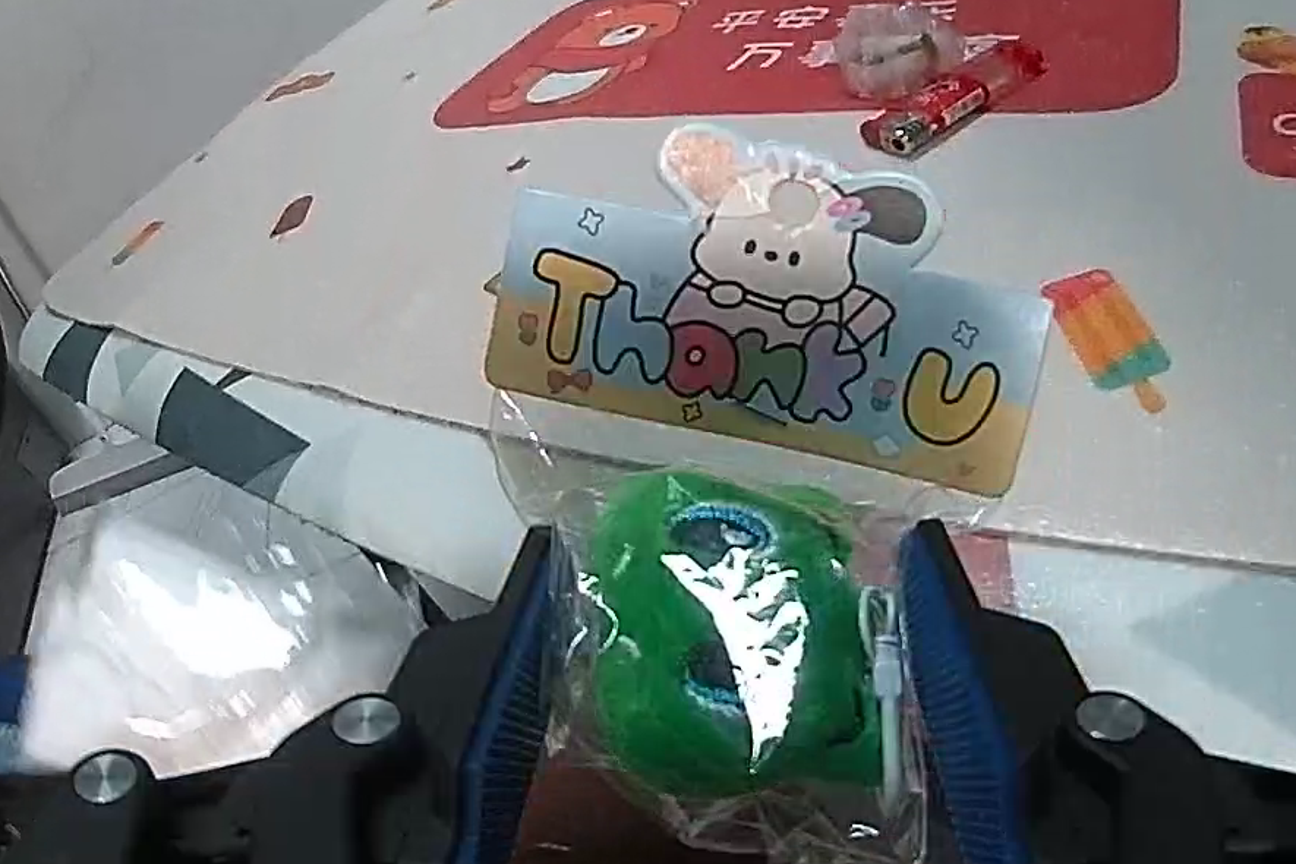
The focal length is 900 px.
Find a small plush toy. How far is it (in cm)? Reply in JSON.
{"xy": [731, 674], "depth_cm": 9.9}
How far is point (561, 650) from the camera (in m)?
0.105
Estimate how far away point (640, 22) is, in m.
0.493
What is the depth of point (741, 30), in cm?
44.4
